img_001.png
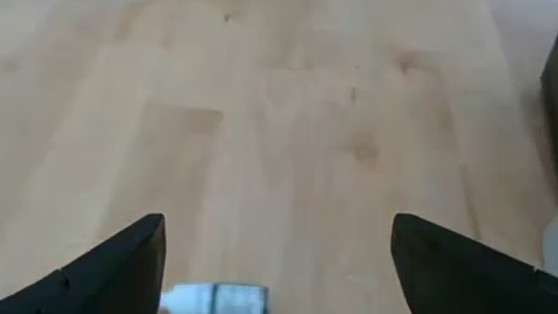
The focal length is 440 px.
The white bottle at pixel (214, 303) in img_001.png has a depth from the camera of 18.5 centimetres.
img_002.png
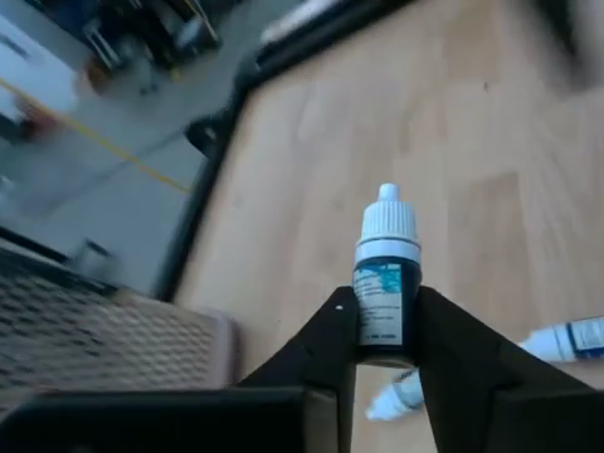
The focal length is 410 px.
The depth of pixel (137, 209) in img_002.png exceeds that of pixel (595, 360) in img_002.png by 275.0 centimetres.
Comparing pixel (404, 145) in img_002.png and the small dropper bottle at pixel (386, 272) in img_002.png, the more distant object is pixel (404, 145) in img_002.png.
